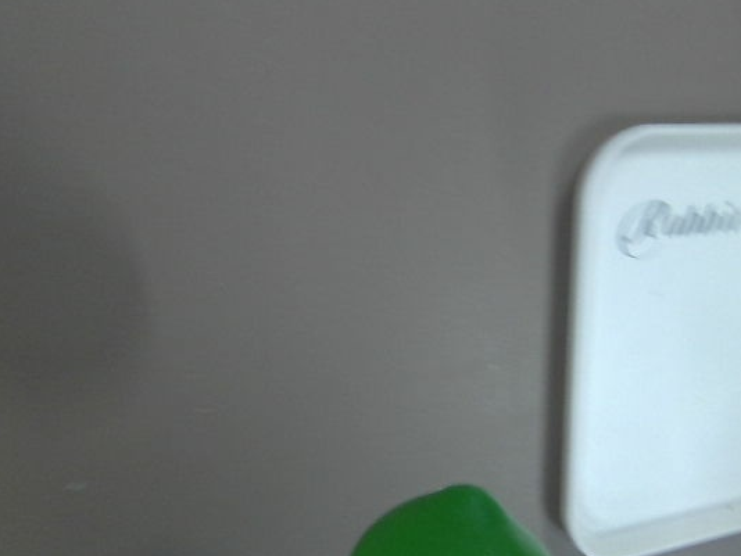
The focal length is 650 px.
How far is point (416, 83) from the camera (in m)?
0.248
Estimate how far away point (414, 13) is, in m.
0.242
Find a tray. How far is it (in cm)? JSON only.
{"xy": [701, 376], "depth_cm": 33.3}
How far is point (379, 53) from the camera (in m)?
0.241
